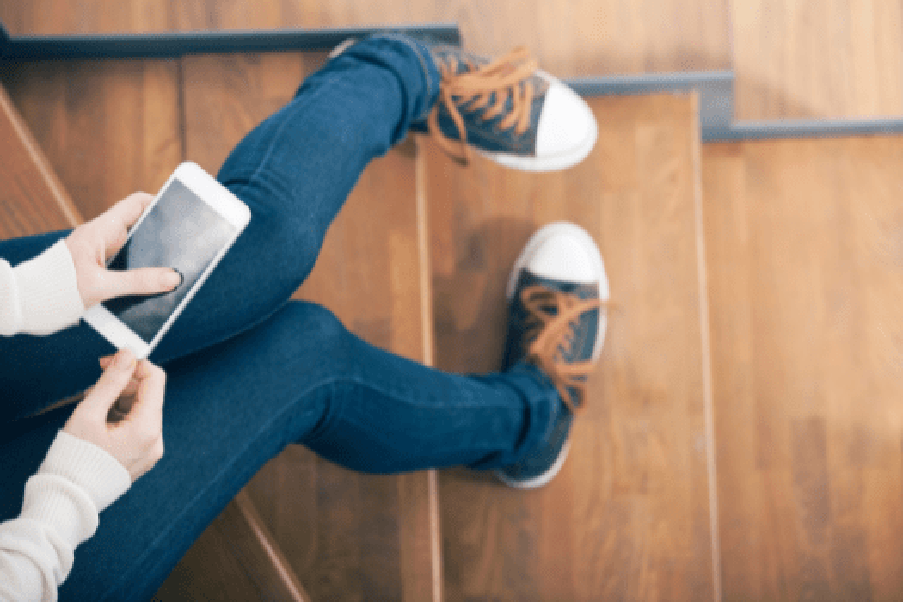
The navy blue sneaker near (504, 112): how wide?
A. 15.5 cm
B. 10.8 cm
B.
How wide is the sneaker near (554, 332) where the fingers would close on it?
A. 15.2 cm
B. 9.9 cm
B.
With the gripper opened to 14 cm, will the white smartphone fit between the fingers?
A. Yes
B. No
A.
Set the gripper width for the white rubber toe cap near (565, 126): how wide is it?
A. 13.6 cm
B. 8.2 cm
B.
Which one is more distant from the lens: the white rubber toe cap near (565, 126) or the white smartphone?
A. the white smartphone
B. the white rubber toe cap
B.
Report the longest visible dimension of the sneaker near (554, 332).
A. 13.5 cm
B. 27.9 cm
B.
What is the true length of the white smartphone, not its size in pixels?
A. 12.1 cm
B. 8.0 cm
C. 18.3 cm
A.
